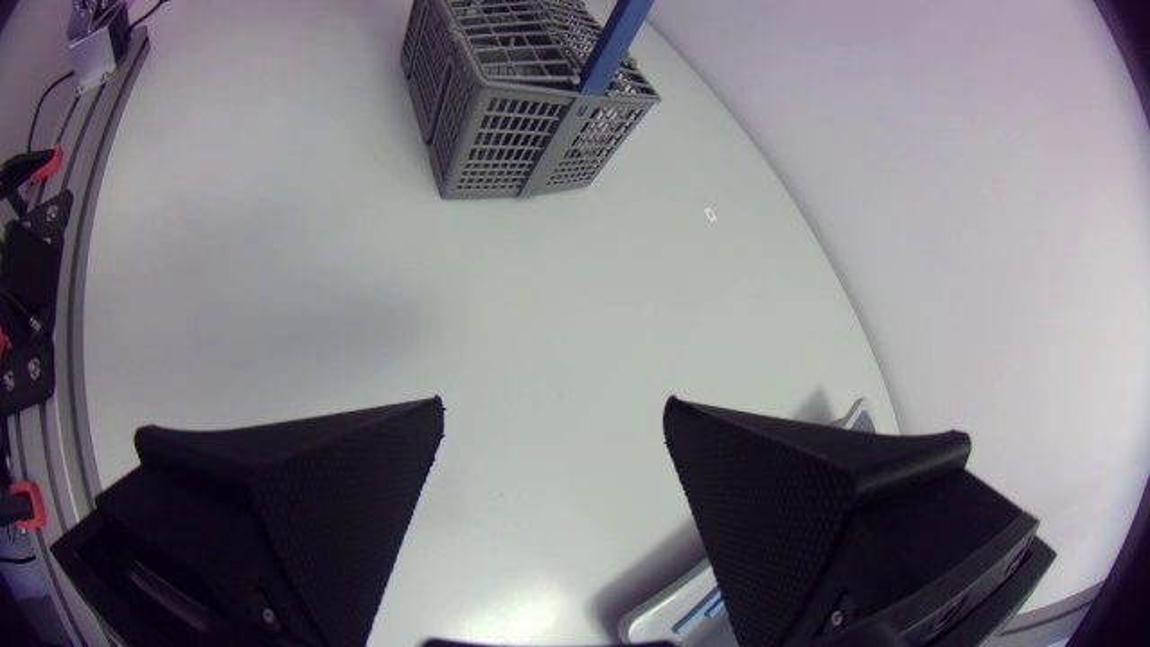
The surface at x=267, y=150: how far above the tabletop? 0 mm
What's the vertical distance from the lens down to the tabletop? 251 mm
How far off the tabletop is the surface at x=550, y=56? 118 mm
